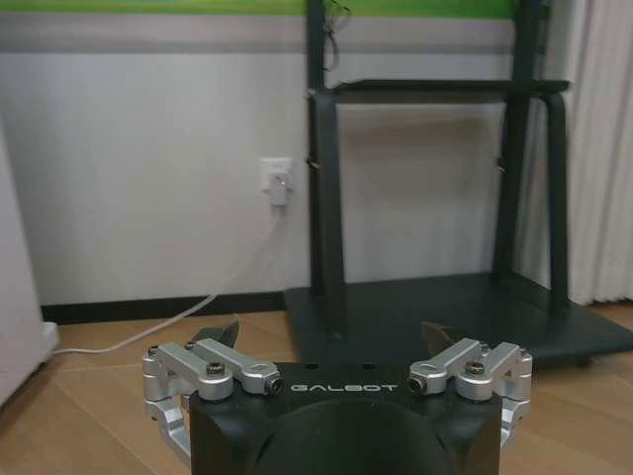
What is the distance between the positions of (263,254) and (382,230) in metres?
0.35

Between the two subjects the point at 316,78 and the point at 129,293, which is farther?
the point at 129,293

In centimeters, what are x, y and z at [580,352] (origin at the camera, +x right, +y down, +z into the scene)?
(53.2, 22.2, 75.8)

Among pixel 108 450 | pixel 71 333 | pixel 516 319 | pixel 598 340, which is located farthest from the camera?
pixel 71 333

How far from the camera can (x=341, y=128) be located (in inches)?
40.62

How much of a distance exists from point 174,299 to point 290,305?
1.146ft

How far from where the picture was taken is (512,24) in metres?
1.02

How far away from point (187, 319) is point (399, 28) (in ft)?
3.15

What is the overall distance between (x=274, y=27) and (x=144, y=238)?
63.9cm

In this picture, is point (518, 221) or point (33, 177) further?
point (518, 221)

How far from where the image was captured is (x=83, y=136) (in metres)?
0.96

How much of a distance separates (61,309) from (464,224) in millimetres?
1167

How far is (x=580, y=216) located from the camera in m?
1.02

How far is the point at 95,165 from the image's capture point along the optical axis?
3.210 ft

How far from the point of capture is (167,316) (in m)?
1.09

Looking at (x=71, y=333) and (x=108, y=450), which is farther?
(x=71, y=333)

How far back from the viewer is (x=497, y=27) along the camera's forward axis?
1017mm

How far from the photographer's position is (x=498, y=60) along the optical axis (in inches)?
41.02

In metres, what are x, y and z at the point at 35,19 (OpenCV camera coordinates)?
(-0.631, -0.506, 0.881)

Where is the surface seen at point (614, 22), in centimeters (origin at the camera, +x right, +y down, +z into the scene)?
(71.6, -51.5, 90.9)

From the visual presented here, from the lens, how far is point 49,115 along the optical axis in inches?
36.80

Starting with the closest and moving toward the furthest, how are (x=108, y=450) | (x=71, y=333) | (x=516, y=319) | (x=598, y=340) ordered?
(x=108, y=450)
(x=598, y=340)
(x=516, y=319)
(x=71, y=333)

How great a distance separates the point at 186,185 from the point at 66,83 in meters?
0.36
